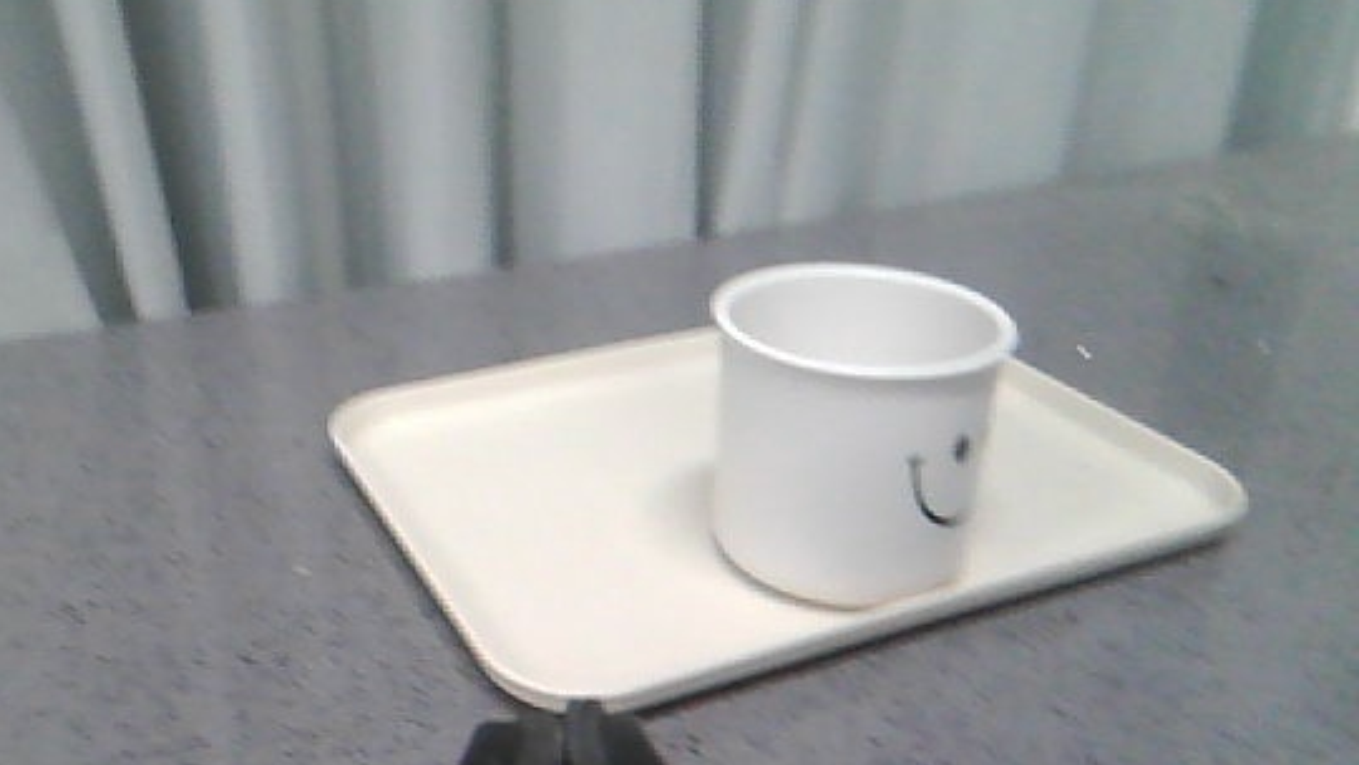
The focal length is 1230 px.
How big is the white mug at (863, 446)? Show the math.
True size ~ 12.2 cm
Opposite edges: (863, 265), (863, 605)
Size in the image = 605 - 265 = 340 px
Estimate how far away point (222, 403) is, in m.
0.548
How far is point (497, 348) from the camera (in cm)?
60.3
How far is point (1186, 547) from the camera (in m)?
0.446
